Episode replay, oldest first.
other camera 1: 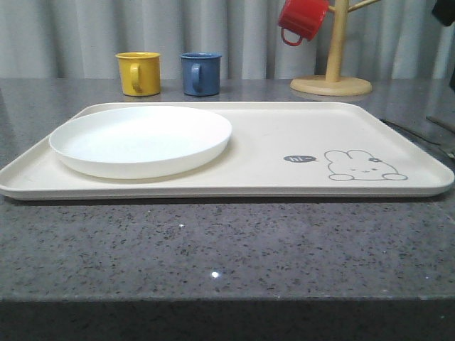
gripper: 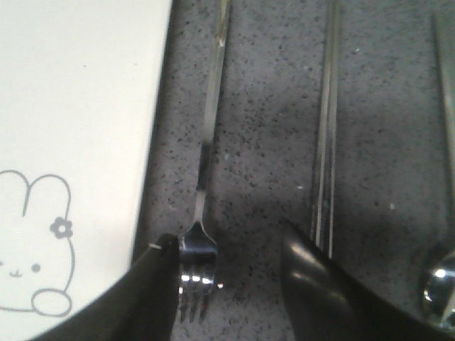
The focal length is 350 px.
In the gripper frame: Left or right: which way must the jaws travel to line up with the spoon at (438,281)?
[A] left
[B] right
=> B
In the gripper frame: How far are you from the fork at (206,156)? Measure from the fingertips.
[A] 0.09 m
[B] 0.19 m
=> A
